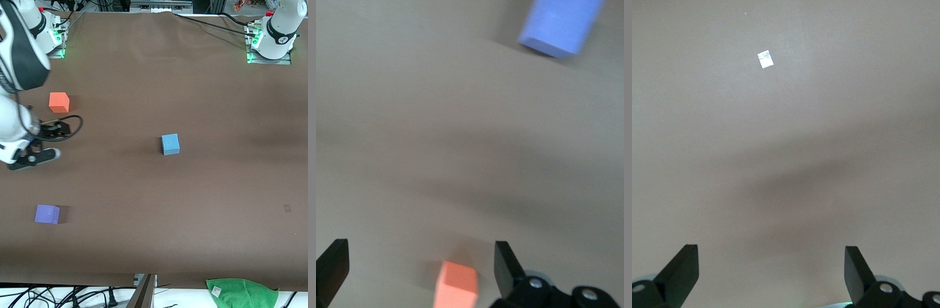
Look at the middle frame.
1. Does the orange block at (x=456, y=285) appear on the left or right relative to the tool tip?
right
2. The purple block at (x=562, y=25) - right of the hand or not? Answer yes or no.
yes
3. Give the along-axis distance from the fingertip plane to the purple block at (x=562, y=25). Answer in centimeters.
roughly 14cm
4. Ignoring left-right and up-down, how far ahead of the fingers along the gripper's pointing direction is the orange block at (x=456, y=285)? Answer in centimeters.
roughly 24cm
